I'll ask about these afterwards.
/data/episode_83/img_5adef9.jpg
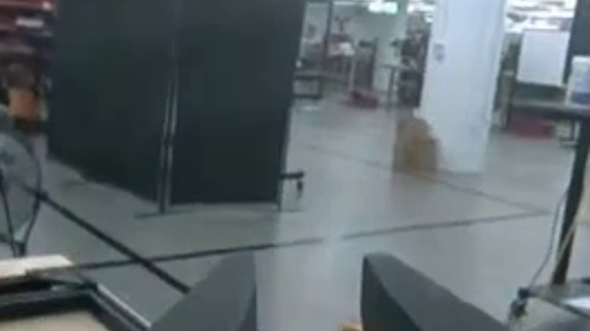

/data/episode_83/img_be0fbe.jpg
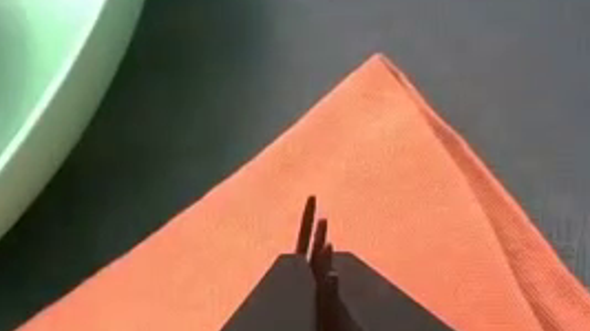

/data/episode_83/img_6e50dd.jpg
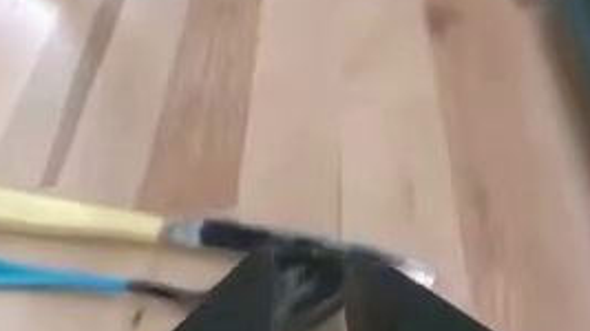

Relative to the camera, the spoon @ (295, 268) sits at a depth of 0.24 m.
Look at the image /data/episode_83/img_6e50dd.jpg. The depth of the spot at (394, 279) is 0.10 m.
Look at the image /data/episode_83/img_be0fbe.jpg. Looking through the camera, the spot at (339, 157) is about 0.16 m away.
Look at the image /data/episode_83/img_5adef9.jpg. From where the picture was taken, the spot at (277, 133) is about 4.74 m away.
